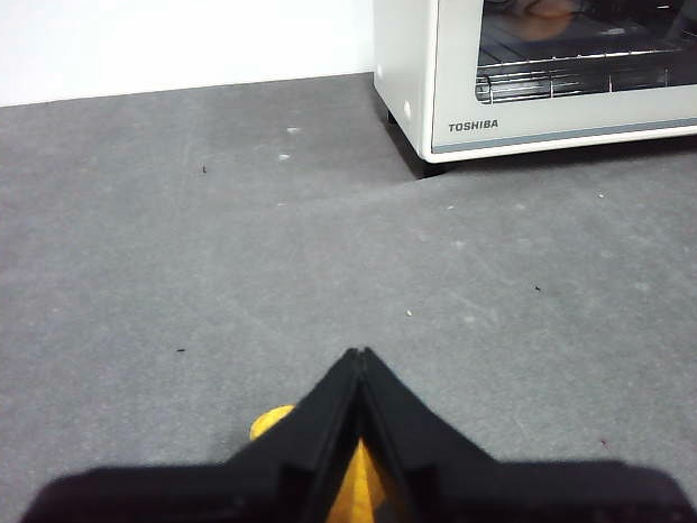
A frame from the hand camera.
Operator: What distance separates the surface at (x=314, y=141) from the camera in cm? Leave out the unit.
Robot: 52.9
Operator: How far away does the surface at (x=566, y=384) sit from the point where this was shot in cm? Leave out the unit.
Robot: 25.8
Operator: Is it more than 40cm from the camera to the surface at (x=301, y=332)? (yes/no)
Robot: no
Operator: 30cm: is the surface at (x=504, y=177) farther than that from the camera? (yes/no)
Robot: yes
